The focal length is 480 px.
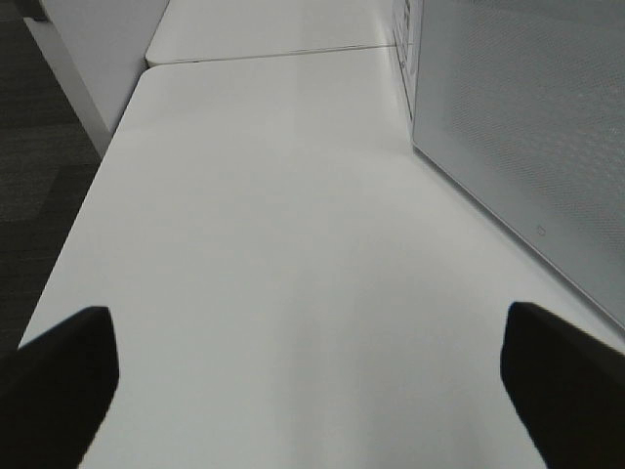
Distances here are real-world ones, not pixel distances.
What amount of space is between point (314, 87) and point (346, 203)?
21.6cm

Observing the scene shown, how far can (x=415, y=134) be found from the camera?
1.695 feet

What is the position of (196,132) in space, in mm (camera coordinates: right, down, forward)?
(-140, -100, 595)

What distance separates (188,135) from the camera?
0.593 m

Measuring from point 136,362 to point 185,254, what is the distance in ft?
0.361

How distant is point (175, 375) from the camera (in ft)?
1.248

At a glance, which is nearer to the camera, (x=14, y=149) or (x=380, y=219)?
(x=380, y=219)

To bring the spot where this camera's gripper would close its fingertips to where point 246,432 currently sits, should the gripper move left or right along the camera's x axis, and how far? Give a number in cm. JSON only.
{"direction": "left", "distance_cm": 4.5}

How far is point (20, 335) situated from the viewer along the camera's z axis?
1275 mm

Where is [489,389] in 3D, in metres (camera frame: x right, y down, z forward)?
(0.129, 0.127, 0.350)

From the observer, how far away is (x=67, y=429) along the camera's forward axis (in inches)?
3.87

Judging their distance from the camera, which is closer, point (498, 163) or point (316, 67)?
point (498, 163)

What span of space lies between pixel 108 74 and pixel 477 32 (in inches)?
17.91

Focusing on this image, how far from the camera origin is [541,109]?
34.4 centimetres

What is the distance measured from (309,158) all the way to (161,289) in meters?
0.213

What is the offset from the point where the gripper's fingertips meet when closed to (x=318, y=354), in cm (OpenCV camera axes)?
(0.7, 8.0, 26.1)

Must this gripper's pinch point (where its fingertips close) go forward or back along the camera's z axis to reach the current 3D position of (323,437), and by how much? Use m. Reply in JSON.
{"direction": "forward", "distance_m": 0.217}

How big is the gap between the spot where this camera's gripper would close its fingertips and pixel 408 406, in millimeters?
260

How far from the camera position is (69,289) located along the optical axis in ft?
1.475

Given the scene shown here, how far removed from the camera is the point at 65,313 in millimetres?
432

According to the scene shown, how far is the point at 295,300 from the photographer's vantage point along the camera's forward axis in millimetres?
417

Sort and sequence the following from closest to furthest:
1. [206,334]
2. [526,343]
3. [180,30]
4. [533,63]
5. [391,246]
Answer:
[526,343] → [533,63] → [206,334] → [391,246] → [180,30]

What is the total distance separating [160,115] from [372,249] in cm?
34.8

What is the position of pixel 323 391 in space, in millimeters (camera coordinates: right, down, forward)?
(10, 133, 361)

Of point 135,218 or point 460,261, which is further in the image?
point 135,218

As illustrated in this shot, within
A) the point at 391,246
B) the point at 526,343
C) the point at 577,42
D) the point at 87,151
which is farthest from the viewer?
the point at 87,151

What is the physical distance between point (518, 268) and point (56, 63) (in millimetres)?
520
